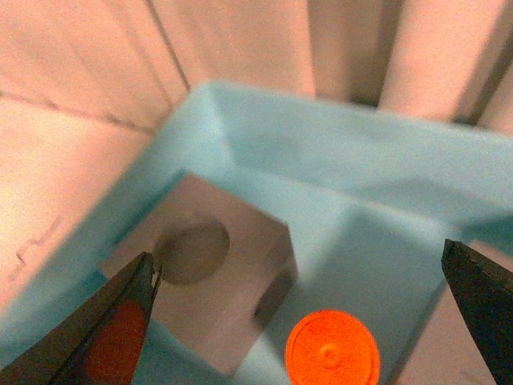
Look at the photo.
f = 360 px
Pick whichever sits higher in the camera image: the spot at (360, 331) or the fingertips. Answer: The fingertips.
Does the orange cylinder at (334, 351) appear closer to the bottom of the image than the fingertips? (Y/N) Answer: Y.
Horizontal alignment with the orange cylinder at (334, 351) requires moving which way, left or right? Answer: Right.
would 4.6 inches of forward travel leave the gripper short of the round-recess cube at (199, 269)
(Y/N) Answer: N.
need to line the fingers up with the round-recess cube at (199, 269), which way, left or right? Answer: Left.
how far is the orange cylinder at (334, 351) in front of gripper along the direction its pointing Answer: 31 millimetres.
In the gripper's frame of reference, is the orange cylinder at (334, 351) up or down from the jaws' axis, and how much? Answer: Down 91 millimetres.
